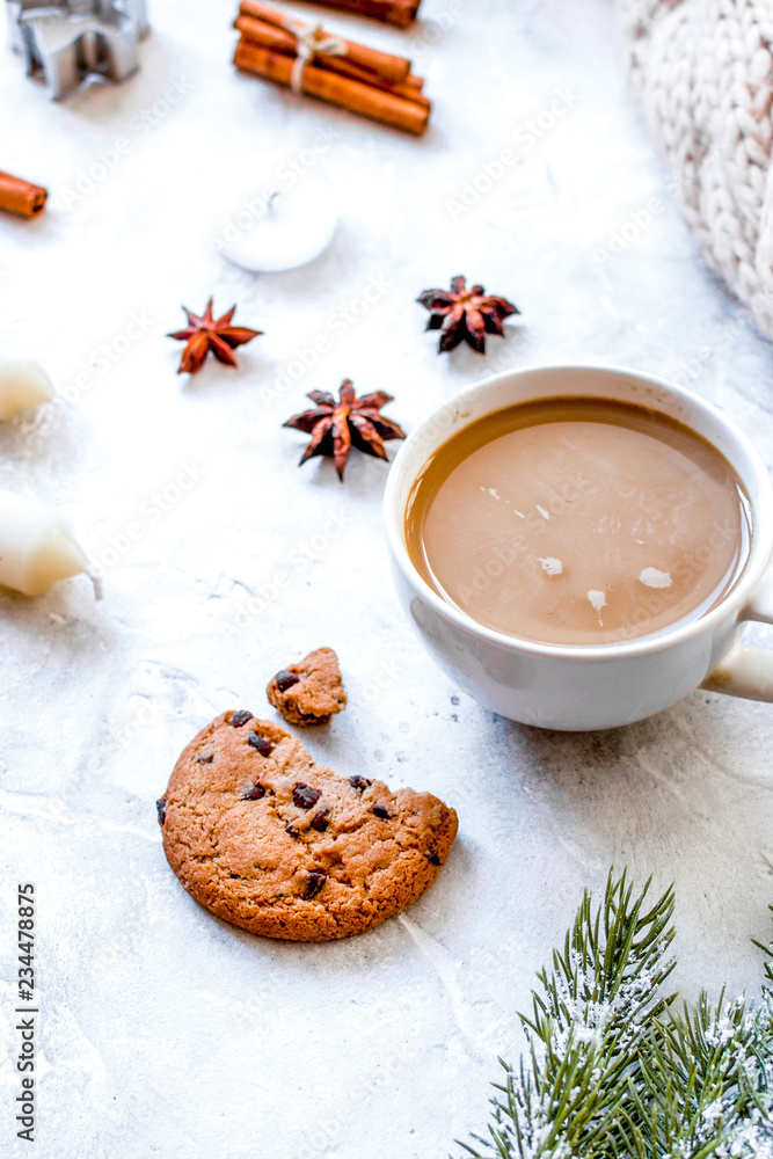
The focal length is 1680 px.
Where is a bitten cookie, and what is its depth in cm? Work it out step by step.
Pixel: (294, 836)
Edge pixels: (165, 794), (434, 880)
Apparent size = √((434 - 165)² + (880 - 794)²) = 282 px
Actual size ≈ 6.8 cm
Depth = focal length × actual size / apparent size = 1680 × 6.8 / 282 = 40.5 cm
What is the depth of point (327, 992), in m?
0.391
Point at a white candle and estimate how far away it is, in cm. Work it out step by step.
Pixel: (284, 230)
Edge pixels: (230, 261), (334, 201)
Apparent size = √((334 - 230)² + (261 - 201)²) = 120 px
Actual size ≈ 3.8 cm
Depth = focal length × actual size / apparent size = 1680 × 3.8 / 120 = 53.2 cm
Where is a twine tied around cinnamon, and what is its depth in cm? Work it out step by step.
Pixel: (310, 48)
Edge pixels: (297, 92), (316, 24)
Apparent size = √((316 - 297)² + (92 - 24)²) = 71 px
Actual size ≈ 2.4 cm
Depth = focal length × actual size / apparent size = 1680 × 2.4 / 71 = 56.8 cm
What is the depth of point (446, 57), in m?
0.584
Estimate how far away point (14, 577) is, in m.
0.447
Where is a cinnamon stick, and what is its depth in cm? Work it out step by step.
Pixel: (336, 89)
Edge pixels: (236, 52), (427, 122)
Apparent size = √((427 - 236)² + (122 - 52)²) = 203 px
Actual size ≈ 6.8 cm
Depth = focal length × actual size / apparent size = 1680 × 6.8 / 203 = 56.3 cm
